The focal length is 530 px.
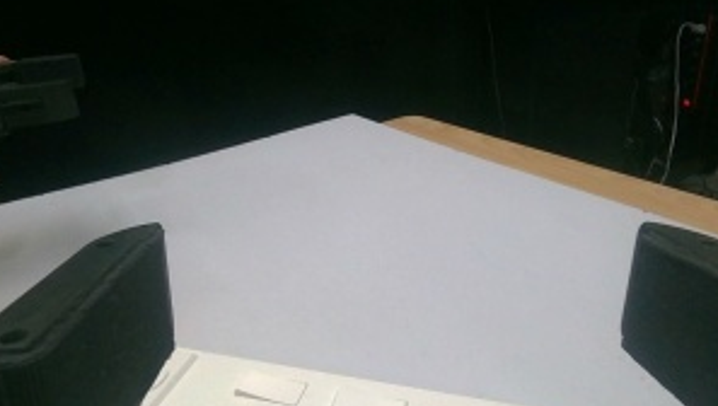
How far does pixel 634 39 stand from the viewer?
4.931ft

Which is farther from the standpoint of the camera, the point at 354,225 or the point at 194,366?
the point at 354,225

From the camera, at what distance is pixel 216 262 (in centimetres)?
37.3

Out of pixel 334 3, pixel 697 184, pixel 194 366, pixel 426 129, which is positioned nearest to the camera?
pixel 194 366

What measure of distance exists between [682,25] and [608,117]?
0.502 m

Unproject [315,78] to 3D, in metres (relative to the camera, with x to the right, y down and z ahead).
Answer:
(-0.096, -0.271, 1.147)

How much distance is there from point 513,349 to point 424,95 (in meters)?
1.268

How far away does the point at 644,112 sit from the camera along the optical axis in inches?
73.81

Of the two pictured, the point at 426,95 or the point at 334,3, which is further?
the point at 426,95

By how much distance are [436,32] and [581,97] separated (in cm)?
48.6

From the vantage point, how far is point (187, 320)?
31.3 cm

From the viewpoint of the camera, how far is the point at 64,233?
0.427 m

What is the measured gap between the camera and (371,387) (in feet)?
0.736

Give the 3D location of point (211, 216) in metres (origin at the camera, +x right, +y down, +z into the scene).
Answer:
(-0.126, 0.011, 0.444)

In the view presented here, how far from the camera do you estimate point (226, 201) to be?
0.471 meters

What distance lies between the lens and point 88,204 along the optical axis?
482 mm

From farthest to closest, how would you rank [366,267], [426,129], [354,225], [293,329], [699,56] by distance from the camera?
[699,56]
[426,129]
[354,225]
[366,267]
[293,329]

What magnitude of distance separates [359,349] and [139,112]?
0.711 m

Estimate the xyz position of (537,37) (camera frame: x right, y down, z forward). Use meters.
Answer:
(0.509, -0.473, 1.525)

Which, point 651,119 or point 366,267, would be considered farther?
point 651,119

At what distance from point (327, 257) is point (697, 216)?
289mm

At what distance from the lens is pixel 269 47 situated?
1036mm

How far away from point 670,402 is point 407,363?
12.0cm
